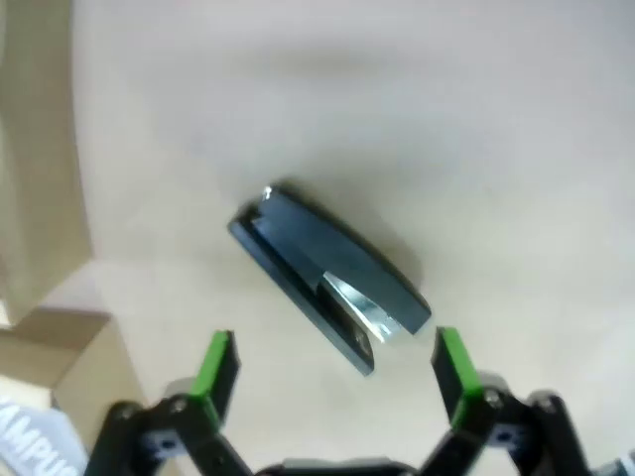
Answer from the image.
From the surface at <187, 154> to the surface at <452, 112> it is 15 cm.
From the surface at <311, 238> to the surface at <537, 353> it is 21 cm.
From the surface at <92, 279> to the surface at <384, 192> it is 20 cm.
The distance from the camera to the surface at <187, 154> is 18 cm.
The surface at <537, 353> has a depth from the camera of 24 cm.
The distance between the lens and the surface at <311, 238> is 17 cm.
